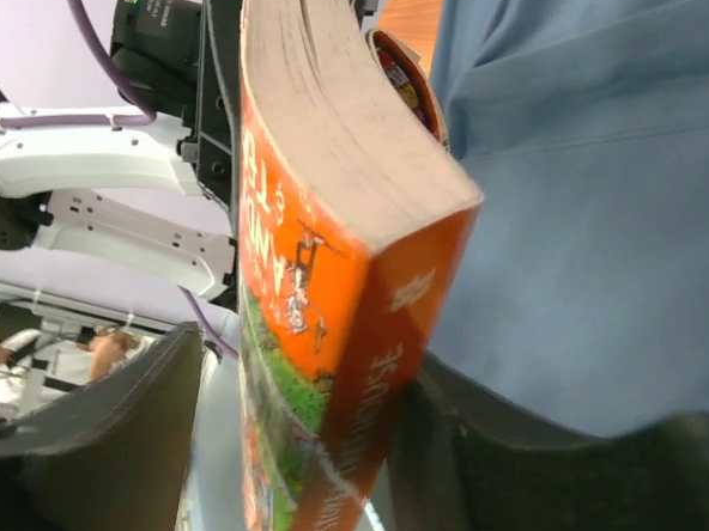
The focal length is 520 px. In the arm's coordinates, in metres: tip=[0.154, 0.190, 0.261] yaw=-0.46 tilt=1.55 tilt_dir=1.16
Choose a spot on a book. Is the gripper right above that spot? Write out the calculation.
Book: pixel (361, 200)
Where the gripper would land: (664, 439)
Error right in the image ≈ 0.074 m, ignoring height (the point only appears left of the landing spot because of the viewpoint)
Error up in the image ≈ -0.021 m, ignoring height (the point only appears above the landing spot because of the viewpoint)
Image right, in the arm's axes = (cos(yaw), sin(yaw)) = (cos(-0.46), sin(-0.46)) = (0.896, -0.444)
Image up, in the arm's axes = (-sin(yaw), cos(yaw)) = (0.444, 0.896)
Move = error right × image right + error up × image up = 0.074 × (0.896, -0.444) + (-0.021) × (0.444, 0.896) = (0.057, -0.052) m
Goal = tip + move = (0.154, 0.190) + (0.057, -0.052) = (0.211, 0.138) m
Length of the move = √(0.057² + (-0.052)²) = 0.077 m
Lined up (within 0.02 m)? 0.077 ≥ 0.02, so no
